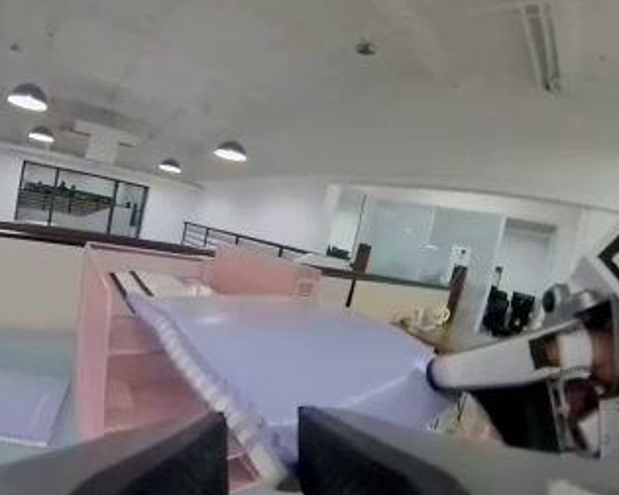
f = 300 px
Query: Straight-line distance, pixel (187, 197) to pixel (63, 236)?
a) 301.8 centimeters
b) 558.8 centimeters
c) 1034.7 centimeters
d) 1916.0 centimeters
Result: b
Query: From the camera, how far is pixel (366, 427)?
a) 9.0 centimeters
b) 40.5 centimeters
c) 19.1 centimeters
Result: a
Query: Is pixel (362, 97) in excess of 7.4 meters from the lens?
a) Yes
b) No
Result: b
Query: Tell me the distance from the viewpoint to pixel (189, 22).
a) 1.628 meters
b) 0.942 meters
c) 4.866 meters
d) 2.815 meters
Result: d
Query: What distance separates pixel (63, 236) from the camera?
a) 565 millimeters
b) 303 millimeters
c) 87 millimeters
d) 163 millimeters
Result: a
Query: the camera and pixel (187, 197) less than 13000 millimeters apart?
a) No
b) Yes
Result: b
